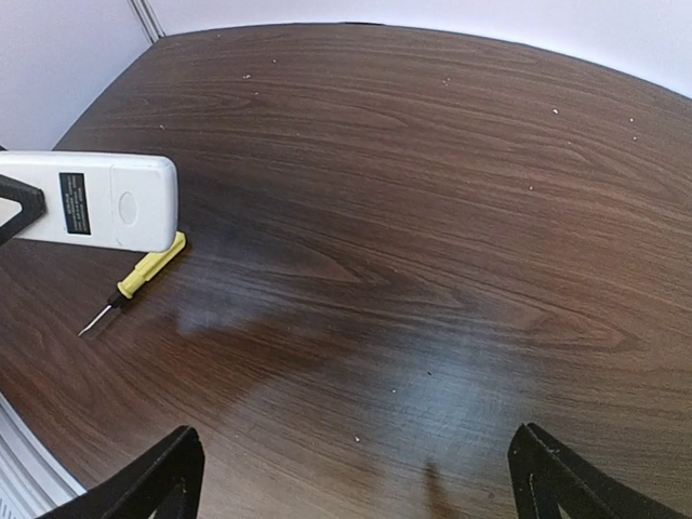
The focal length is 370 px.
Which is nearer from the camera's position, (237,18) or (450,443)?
(450,443)

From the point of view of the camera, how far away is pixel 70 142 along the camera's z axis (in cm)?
49.1

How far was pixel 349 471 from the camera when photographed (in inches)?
8.64

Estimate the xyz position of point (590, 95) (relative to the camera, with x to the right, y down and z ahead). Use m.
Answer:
(0.309, -0.208, 0.372)

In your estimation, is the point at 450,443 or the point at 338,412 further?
the point at 338,412

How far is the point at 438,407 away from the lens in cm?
23.4

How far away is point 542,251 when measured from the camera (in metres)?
0.280

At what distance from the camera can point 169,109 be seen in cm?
46.5

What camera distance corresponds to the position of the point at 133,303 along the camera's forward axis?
309mm

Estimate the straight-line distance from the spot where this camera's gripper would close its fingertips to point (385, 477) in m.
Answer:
0.155

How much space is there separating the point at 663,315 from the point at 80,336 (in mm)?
548

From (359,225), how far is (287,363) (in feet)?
0.429

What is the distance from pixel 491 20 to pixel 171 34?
2.238 ft

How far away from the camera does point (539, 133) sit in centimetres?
34.6

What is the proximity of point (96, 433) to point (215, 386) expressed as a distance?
0.135m

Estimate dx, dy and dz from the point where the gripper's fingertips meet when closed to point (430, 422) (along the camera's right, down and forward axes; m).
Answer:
(0.053, 0.058, 0.138)

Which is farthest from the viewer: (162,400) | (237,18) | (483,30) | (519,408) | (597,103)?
(237,18)

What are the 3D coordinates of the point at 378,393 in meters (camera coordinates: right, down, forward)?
(0.019, 0.095, 0.245)

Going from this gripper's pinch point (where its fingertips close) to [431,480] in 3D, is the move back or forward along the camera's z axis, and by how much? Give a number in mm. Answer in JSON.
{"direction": "forward", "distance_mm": 117}

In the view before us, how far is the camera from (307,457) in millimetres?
228

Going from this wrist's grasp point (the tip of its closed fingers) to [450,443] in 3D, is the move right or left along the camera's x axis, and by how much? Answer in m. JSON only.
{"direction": "right", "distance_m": 0.065}

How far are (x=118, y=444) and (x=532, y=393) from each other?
0.334 m

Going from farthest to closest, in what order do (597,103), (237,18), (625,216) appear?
(237,18) > (597,103) > (625,216)

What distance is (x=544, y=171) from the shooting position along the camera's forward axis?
319 millimetres

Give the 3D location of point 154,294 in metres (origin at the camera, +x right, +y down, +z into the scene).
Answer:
(-0.185, 0.035, 0.310)

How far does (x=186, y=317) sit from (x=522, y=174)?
33.6cm
